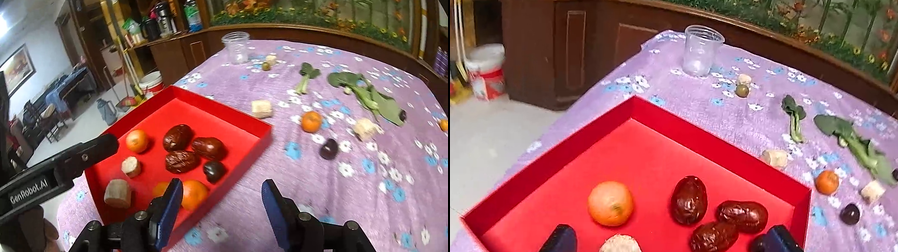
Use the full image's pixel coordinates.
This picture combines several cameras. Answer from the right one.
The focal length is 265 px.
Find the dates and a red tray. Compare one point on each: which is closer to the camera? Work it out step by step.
Dates: pixel (688, 200), depth: about 21.9 cm
Red tray: pixel (583, 140), depth: about 25.2 cm
Comparison: 21.9 < 25.2
Closer to the camera: dates
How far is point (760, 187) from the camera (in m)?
0.287
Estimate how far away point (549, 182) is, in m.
0.224
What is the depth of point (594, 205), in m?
0.199
